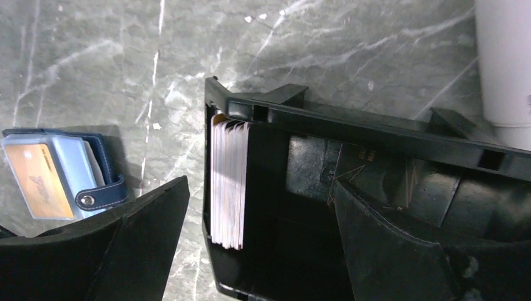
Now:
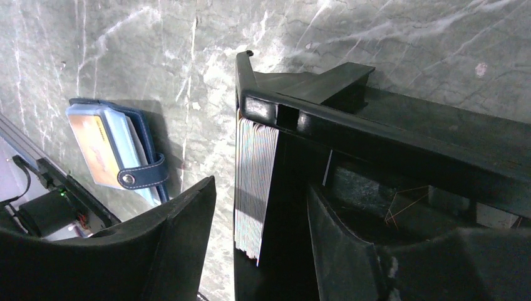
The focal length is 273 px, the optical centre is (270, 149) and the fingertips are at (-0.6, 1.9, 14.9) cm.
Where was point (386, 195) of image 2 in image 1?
[325, 182]
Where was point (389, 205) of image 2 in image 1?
[329, 190]
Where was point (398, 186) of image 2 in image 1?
[334, 173]
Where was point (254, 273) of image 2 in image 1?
[231, 262]
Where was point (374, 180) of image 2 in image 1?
[316, 171]
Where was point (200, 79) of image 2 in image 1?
[161, 102]
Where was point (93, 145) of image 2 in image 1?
[35, 175]
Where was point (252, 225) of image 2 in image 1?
[230, 216]
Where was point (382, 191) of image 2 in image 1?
[323, 179]
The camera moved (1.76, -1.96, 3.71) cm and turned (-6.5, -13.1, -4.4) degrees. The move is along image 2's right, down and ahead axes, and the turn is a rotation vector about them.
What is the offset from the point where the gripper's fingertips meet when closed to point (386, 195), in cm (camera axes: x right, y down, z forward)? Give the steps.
Match in image 1: (325, 182)
Lens distortion: small
Without the rotation = (325, 182) rotated by (6.5, 13.1, 4.4) degrees = (392, 159)
Parallax in y = 159 - 195 = -36 px
Pixels from centre = 159 - 149 = 10 px
Depth = (focal length * move down - pixels from centre * move ahead) / parallax = (273 * (-1.96) - 10 * 3.71) / (-36) = (-535.08 - 37.1) / (-36) = -572.18 / (-36) = 15.9 cm
Right of the camera = (x - centre x) * depth / focal length = (386 - 270) * 15.9 / 273 = 6.8 cm
Down from the camera = (y - centre y) * depth / focal length = (195 - 149) * 15.9 / 273 = 2.7 cm
Offset = (right, down, depth) - fingertips = (6.8, 2.7, 15.9) - (-0.6, 1.9, 14.9) = (7.4, 0.8, 1.0) cm
Is that point where the fingertips would close? no
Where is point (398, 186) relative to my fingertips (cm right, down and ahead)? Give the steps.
Match in image 1: (334, 173)
Lens distortion: small
Without the rotation = (334, 173) rotated by (6.5, 13.1, 4.4) degrees = (403, 150)
Parallax in y = 150 - 186 = -36 px
Pixels from centre = 150 - 149 = 1 px
Depth = (focal length * move down - pixels from centre * move ahead) / parallax = (273 * (-1.96) - 1 * 3.71) / (-36) = (-535.08 - 3.71) / (-36) = -538.79 / (-36) = 15.0 cm
Right of the camera = (x - centre x) * depth / focal length = (398 - 270) * 15.0 / 273 = 7.0 cm
Down from the camera = (y - centre y) * depth / focal length = (186 - 149) * 15.0 / 273 = 2.0 cm
Offset = (right, down, depth) - fingertips = (7.0, 2.0, 15.0) - (-0.6, 1.9, 14.9) = (7.6, 0.1, 0.1) cm
Is that point where the fingertips would close? no
